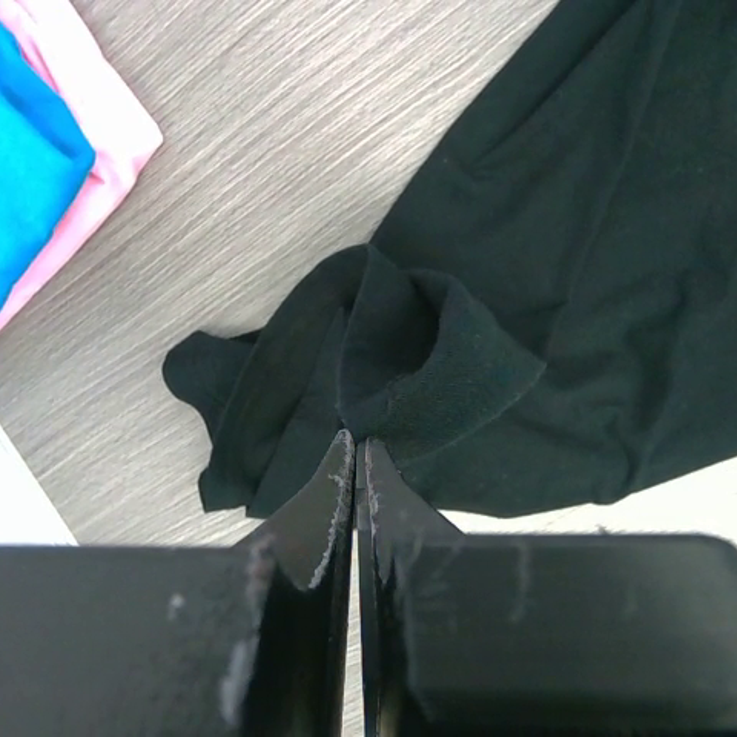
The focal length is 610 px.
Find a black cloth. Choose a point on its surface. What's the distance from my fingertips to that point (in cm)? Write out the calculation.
Where the fingertips would meet: at (359, 445), depth: about 14.9 cm
Black cloth: at (602, 303), depth: about 34.4 cm
Ahead = object depth - fingertip depth = 34.4 - 14.9 = 19.5 cm
Right of the fingertips: about 13.5 cm
Down from the fingertips: about -5.7 cm
Total distance = sqrt(ahead^2 + right^2 + down^2) = sqrt(19.5^2 + 13.5^2 + (-5.7)^2) = 24.4 cm
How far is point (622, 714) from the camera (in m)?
0.029
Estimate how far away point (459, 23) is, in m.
0.340
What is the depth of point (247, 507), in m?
0.391
